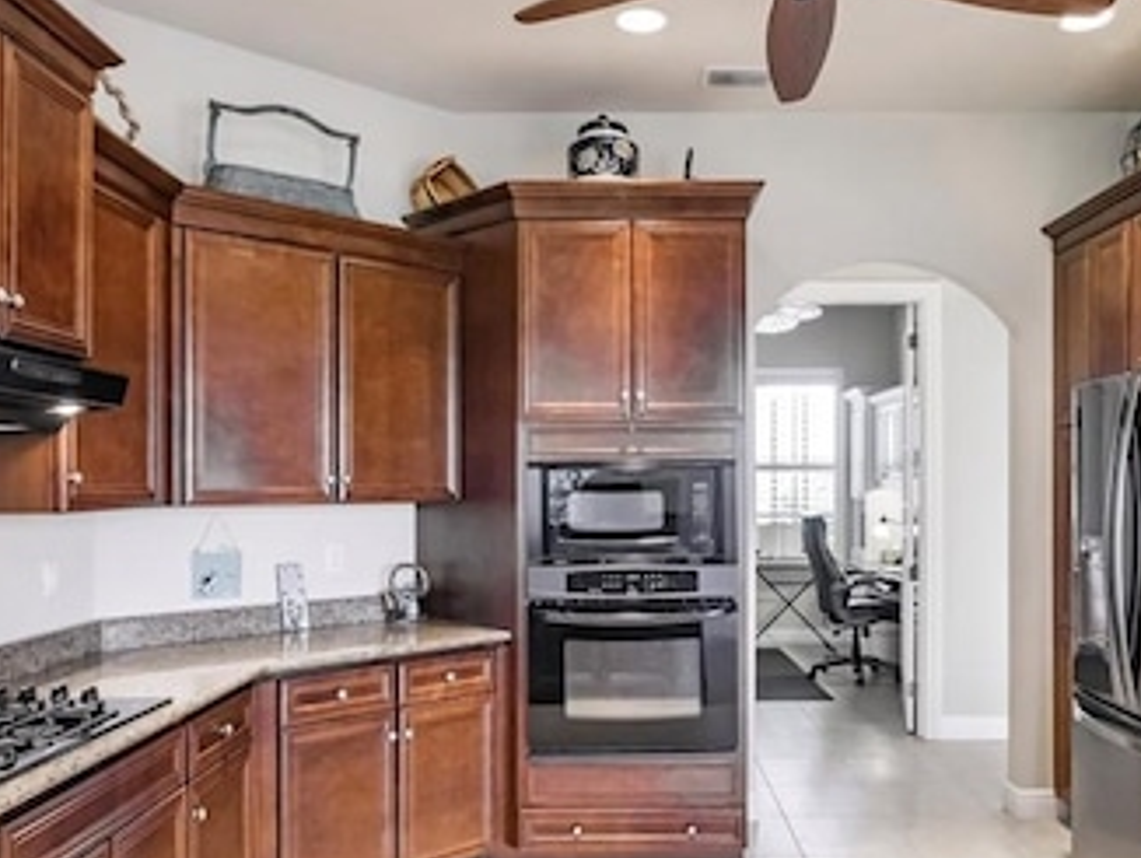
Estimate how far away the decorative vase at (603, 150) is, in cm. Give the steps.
Opposite edges: (567, 148), (639, 147)
Physical size: about 26.7 cm
Apparent size = sqrt((639 - 567)^2 + (148 - 147)^2) = 72 px
Focal length: about 1030 px
Depth = focal length * physical size / apparent size = 1030 * 26.7 / 72 = 382.0 cm
